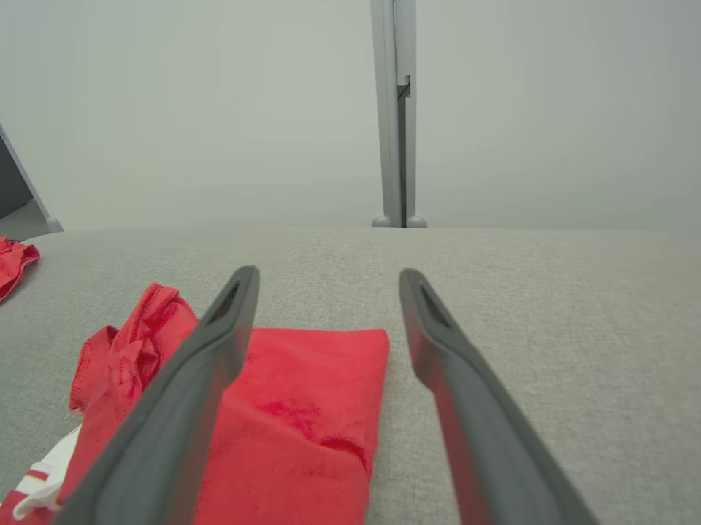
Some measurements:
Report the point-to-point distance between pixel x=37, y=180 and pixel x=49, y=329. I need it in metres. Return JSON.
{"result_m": 0.886}
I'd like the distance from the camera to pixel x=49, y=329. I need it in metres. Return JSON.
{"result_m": 0.314}
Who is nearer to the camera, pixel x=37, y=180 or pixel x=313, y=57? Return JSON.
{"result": "pixel x=313, y=57"}
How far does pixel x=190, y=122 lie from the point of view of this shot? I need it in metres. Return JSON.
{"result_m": 0.721}
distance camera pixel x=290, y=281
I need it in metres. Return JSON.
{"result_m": 0.342}
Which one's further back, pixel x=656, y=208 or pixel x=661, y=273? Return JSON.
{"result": "pixel x=656, y=208"}
